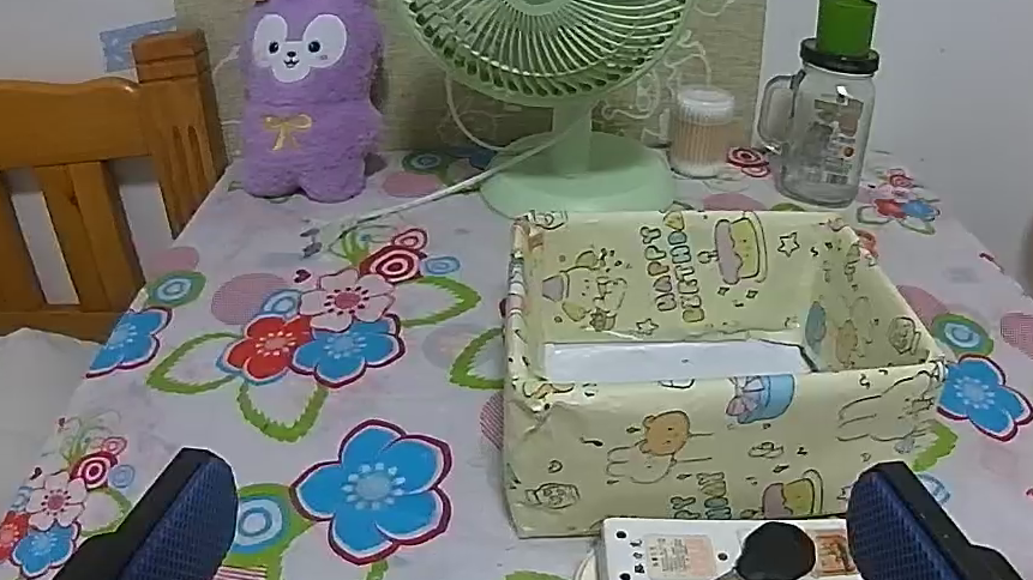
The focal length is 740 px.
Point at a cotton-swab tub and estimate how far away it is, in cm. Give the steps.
Location: (704, 126)
Edge pixels: (671, 130), (743, 136)
Size in pixels = √((743 - 671)² + (136 - 130)²) = 72 px
Actual size ≈ 7.0 cm
Distance from the camera = focal length · actual size / size in pixels = 740 · 7.0 / 72 = 71.9 cm
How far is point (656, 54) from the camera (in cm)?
51.4
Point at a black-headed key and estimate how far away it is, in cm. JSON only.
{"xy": [769, 559], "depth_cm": 28.5}
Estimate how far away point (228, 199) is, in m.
0.65
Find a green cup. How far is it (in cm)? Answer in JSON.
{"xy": [846, 24], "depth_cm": 56.4}
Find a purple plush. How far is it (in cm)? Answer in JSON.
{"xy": [301, 78], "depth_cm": 60.4}
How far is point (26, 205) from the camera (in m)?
0.73
